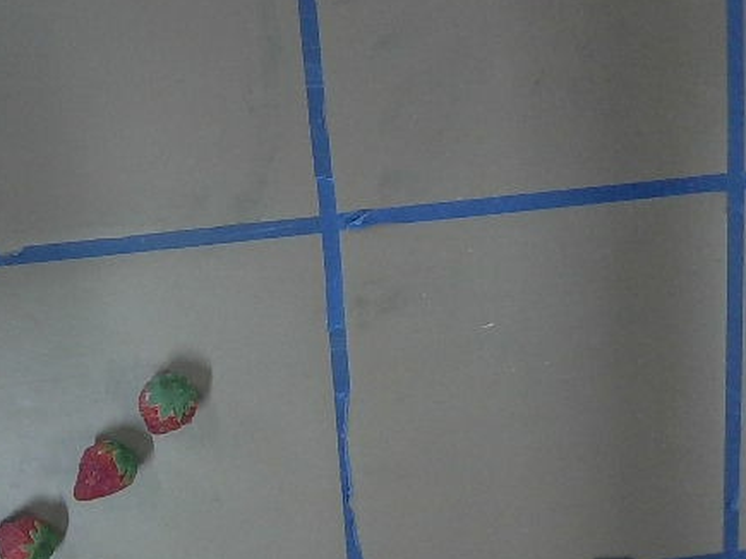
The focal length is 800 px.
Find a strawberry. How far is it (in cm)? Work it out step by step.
Location: (168, 396)
Opposite edges: (141, 415), (194, 388)
Size in pixels = √((194 - 141)² + (415 - 388)²) = 59 px
Physical size ≈ 3.3 cm
Depth = focal length · physical size / size in pixels = 800 · 3.3 / 59 = 44.7 cm
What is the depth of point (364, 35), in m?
0.44
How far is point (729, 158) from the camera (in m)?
0.46
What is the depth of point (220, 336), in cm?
46.3
